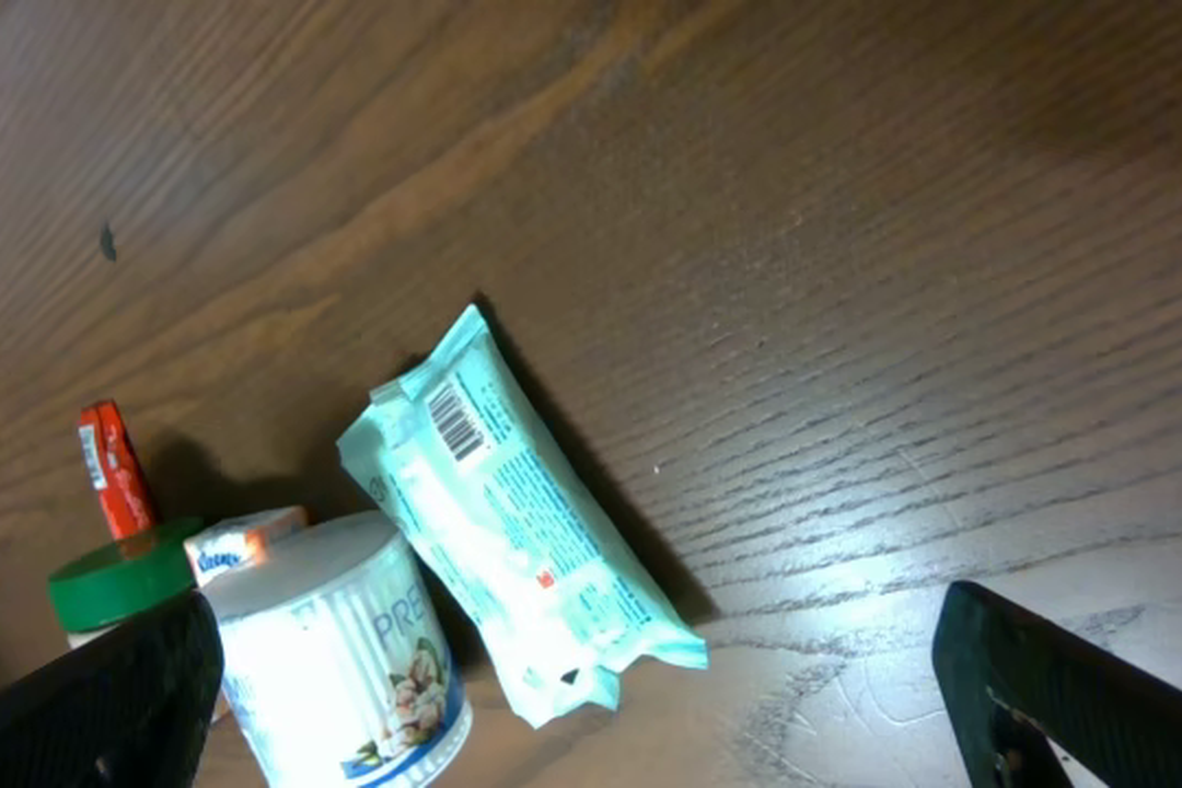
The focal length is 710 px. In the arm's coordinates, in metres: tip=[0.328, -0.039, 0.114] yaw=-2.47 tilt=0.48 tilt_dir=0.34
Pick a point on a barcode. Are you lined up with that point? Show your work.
Barcode: at (462, 436)
Going straight down, the gripper lands at: (760, 404)
Offset right in the picture ≈ -0.090 m
Offset up in the picture ≈ -0.019 m
Picture right, in the arm's axes = (cos(yaw), sin(yaw)) = (cos(-2.47), sin(-2.47)) = (-0.783, -0.622)
Picture up, in the arm's axes = (-sin(yaw), cos(yaw)) = (0.622, -0.783)
Move = offset right × picture right + offset up × picture up = -0.090 × (-0.783, -0.622) + (-0.019) × (0.622, -0.783) = (0.059, 0.071) m
New position = tip + move = (0.328, -0.039) + (0.059, 0.071) = (0.387, 0.032) m
Length of the move = √(0.059² + 0.071²) = 0.092 m
Lined up (within 0.02 m)? 0.092 ≥ 0.02, so no
